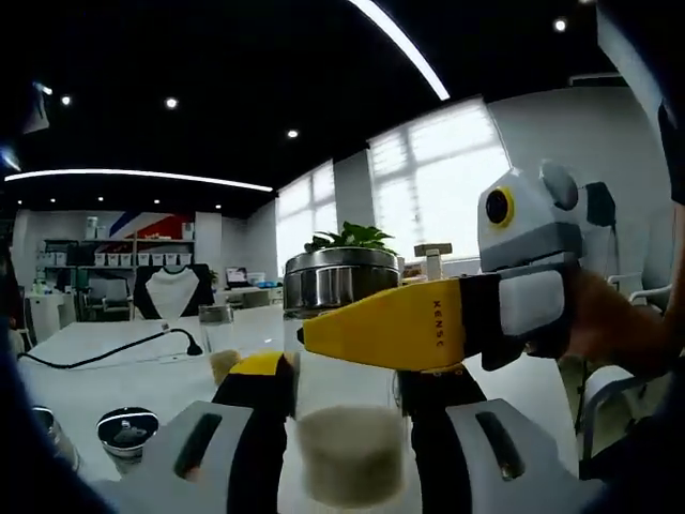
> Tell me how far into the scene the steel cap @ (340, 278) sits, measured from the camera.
8 centimetres
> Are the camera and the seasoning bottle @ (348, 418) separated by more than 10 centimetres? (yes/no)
no
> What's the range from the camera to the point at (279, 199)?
433 centimetres
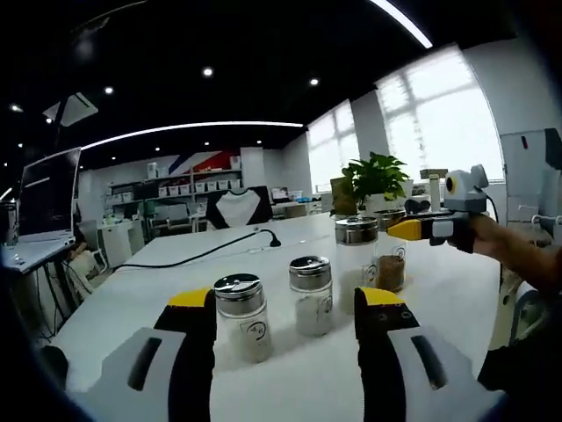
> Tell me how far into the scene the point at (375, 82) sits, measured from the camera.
226 centimetres
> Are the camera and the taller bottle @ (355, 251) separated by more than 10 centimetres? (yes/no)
yes
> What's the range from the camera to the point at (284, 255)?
49 centimetres
